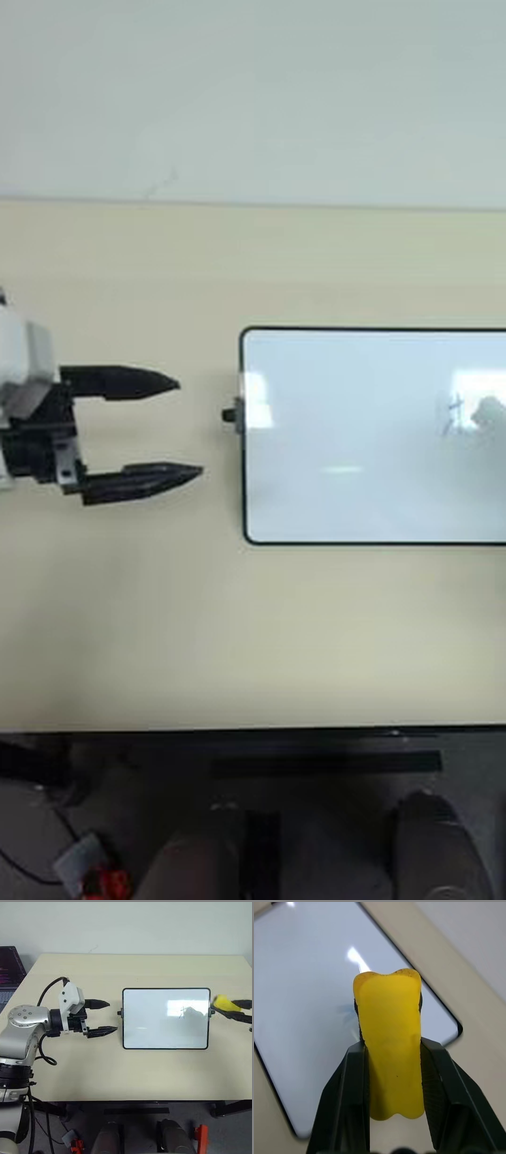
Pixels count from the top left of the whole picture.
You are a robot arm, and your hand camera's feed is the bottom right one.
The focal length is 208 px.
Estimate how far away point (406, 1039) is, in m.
0.089
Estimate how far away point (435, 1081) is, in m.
0.072
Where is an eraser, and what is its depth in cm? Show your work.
Position in the image: (391, 1054)
Endpoints: (386, 974), (393, 1114)
Apparent size = sqrt((393 - 386)^2 + (1114 - 974)^2) = 140 px
Real size ≈ 6.1 cm
Depth = focal length * real size / apparent size = 208 * 6.1 / 140 = 9.1 cm
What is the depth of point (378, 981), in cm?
9.2
